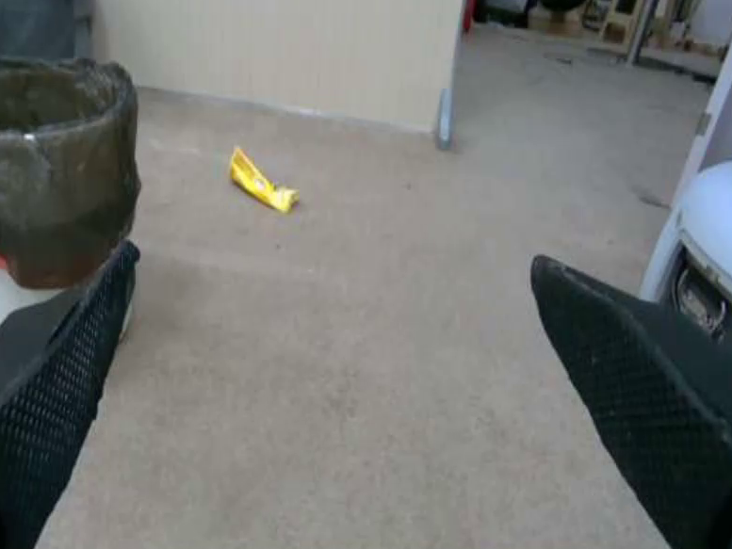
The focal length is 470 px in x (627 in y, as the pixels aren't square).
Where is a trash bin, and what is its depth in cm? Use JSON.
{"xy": [26, 177], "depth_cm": 47.6}
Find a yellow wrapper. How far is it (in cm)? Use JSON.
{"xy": [261, 185], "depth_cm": 103.6}
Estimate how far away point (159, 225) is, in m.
0.93
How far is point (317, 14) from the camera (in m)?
1.45
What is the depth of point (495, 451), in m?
0.57
